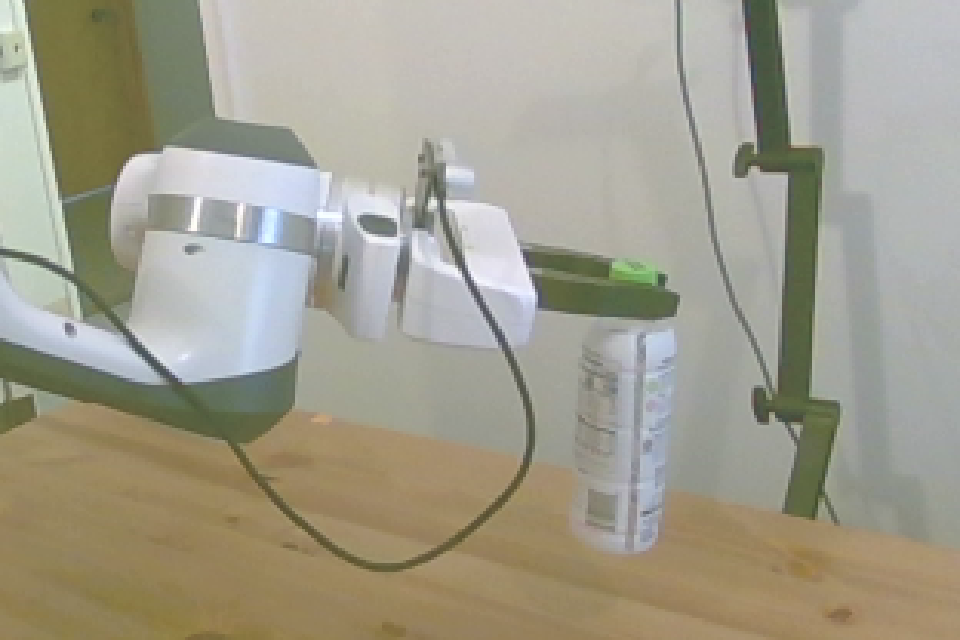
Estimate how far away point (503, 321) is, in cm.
68.0
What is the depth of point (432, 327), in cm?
68.8
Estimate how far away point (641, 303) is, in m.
0.75
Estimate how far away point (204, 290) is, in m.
0.64
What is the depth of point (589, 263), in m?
0.78
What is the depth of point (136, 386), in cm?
62.0
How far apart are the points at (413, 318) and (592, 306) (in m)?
0.13
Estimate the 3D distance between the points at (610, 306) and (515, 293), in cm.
10.4
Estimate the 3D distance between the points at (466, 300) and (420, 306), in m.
0.03
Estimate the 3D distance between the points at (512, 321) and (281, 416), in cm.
13.9
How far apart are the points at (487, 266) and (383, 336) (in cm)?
7.5
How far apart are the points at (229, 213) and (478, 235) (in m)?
0.20
